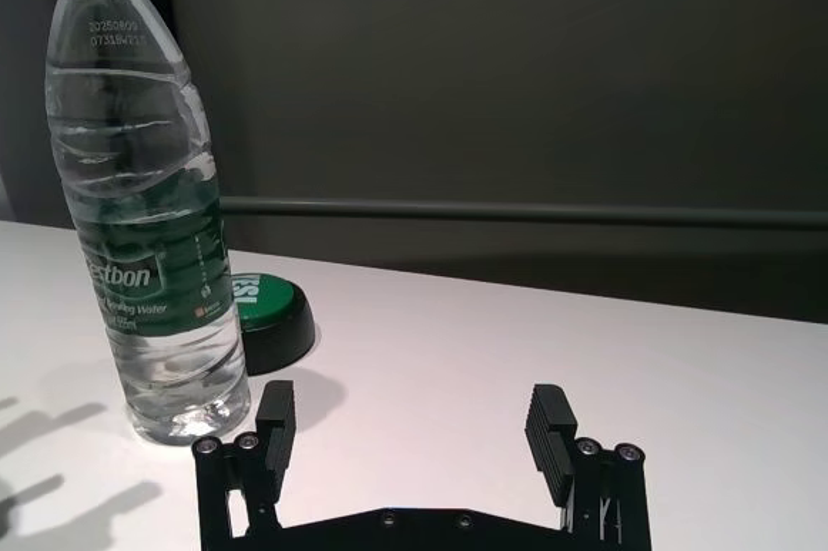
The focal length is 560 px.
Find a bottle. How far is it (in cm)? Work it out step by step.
Position in the image: (136, 165)
Endpoints: (74, 222), (219, 195)
Size in pixels = sqrt((219 - 74)^2 + (222 - 195)^2) = 147 px
Actual size: about 5.8 cm
Depth = focal length * actual size / size in pixels = 560 * 5.8 / 147 = 22.1 cm
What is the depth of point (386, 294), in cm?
42.6
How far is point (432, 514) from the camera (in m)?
0.111
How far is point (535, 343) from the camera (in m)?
0.365
